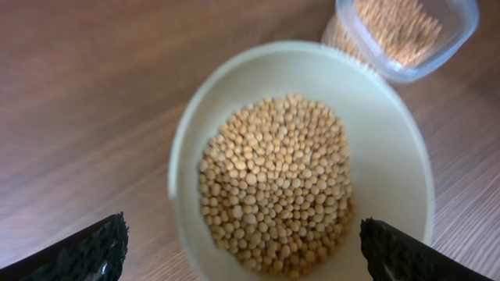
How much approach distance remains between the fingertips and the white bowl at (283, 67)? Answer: 109 mm
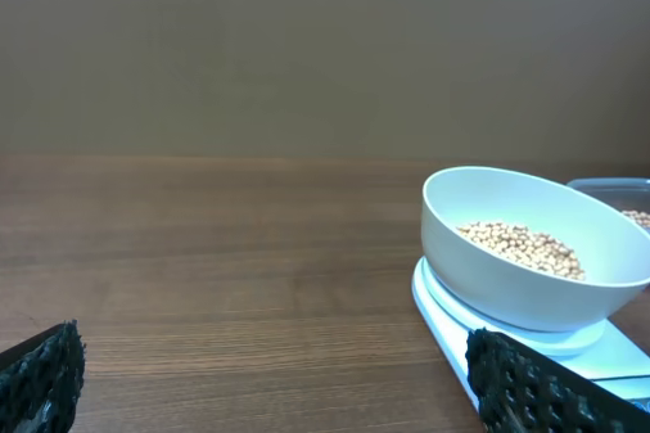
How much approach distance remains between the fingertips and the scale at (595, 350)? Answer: 157 mm
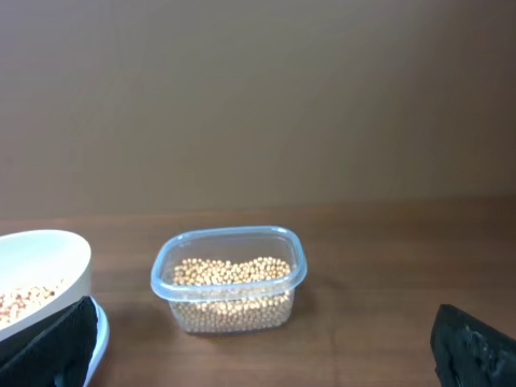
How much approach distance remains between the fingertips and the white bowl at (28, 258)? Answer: 245 mm
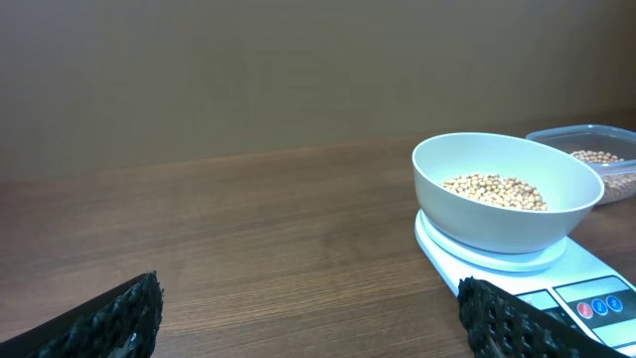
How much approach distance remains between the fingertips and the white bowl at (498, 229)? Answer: 151 mm
